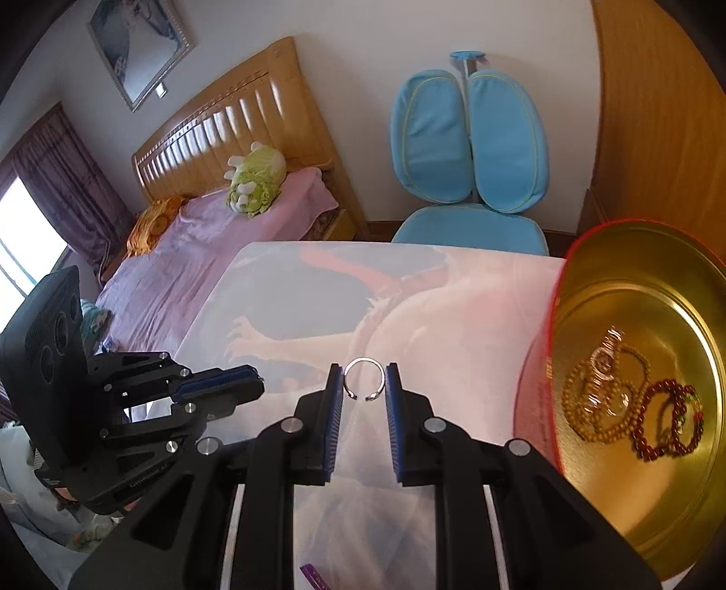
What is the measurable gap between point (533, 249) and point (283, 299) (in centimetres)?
61.3

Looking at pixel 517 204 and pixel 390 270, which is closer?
pixel 390 270

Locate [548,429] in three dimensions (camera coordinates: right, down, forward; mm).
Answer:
(83, 58, 97)

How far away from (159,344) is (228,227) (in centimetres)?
53.9

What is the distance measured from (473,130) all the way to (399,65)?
420mm

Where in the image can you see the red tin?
[635, 291]

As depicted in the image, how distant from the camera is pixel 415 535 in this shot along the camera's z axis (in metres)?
0.142

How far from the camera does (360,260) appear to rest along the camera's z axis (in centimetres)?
31.4

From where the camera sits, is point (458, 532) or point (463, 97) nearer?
point (458, 532)

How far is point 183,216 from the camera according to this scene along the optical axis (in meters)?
1.286

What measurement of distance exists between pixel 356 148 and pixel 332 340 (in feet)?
3.471

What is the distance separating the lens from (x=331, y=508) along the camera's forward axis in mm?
169

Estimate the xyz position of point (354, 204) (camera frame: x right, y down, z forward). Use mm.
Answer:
(-61, -465, 1267)

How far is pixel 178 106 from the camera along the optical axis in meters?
0.979

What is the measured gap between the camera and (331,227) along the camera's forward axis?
113.9 cm

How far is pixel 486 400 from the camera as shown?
18.9 centimetres

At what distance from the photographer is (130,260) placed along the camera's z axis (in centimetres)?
143.1

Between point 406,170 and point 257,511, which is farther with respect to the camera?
point 406,170
